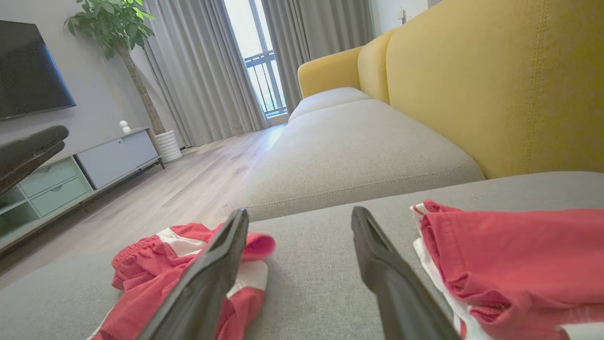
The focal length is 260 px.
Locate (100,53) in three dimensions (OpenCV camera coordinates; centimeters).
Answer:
(-224.4, -130.3, 284.9)

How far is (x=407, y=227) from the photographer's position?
294 millimetres

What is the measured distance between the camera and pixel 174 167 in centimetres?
286.2

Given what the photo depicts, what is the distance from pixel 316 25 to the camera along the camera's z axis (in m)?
3.33

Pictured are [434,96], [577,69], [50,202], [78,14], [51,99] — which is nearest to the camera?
[577,69]

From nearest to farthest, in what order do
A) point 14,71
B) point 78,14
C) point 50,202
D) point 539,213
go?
1. point 539,213
2. point 50,202
3. point 14,71
4. point 78,14

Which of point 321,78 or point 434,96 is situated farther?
point 321,78

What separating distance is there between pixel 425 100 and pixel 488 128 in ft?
1.25

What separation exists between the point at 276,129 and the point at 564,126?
314.2 cm

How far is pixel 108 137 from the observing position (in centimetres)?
267.9

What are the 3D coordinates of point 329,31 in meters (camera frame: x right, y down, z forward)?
(0.336, -1.714, 3.342)

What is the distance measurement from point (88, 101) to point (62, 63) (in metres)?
0.39

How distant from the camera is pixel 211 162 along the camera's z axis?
8.637 feet

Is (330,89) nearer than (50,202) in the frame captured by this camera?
No

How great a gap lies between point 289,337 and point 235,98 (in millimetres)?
3782

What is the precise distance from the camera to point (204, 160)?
282.6cm

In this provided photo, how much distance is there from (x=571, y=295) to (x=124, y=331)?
309 mm

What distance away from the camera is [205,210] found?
4.911 ft

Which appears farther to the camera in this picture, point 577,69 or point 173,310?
point 577,69

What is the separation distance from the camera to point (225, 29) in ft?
11.23

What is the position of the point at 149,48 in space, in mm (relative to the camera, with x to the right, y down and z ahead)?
(-2064, -1644, 3532)

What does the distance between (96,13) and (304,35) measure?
2.26 meters

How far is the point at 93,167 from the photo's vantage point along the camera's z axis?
206.8 cm
